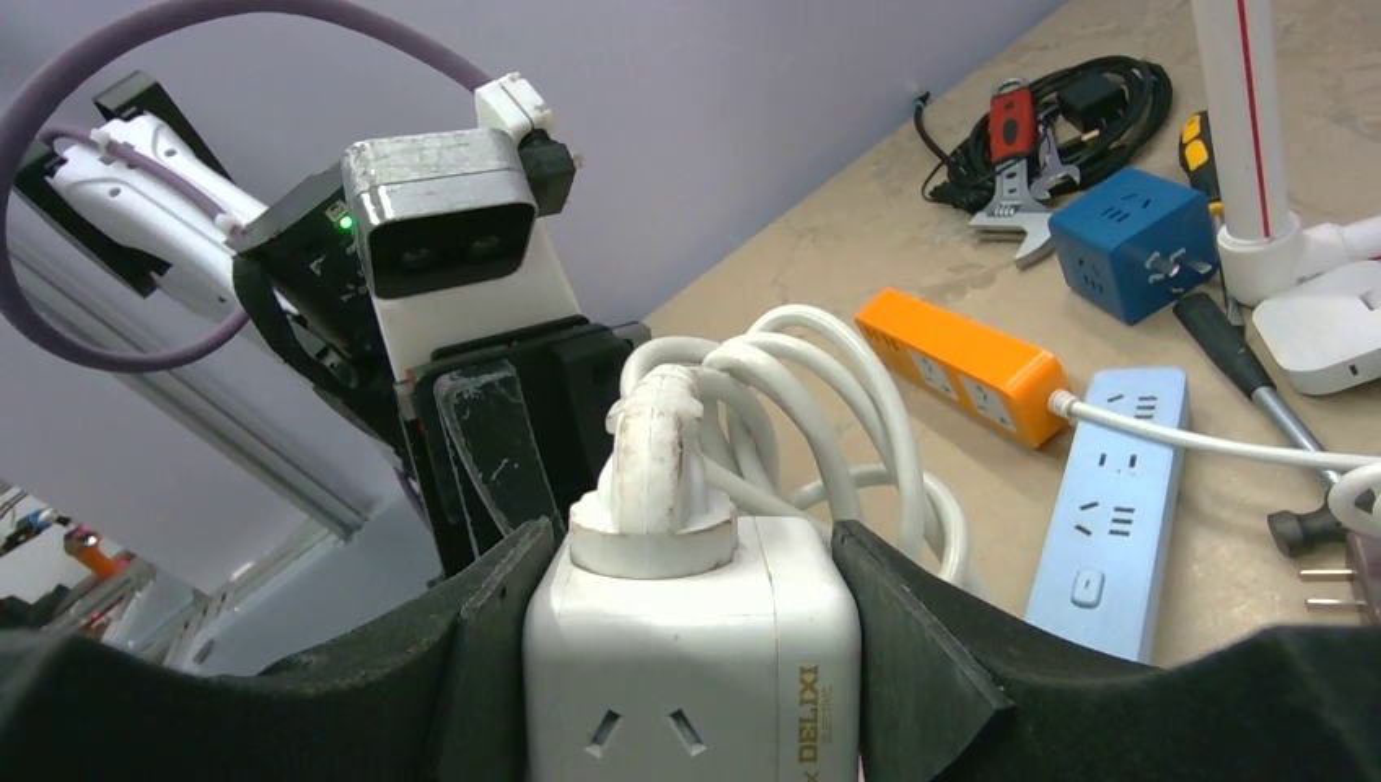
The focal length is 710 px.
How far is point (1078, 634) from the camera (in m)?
0.286
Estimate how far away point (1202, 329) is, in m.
0.376
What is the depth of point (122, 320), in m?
0.641
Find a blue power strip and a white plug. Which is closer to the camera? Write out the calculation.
Blue power strip: at (1095, 593), depth ≈ 29.4 cm
White plug: at (692, 636), depth ≈ 10.9 cm
Comparison: 10.9 < 29.4
Closer to the camera: white plug
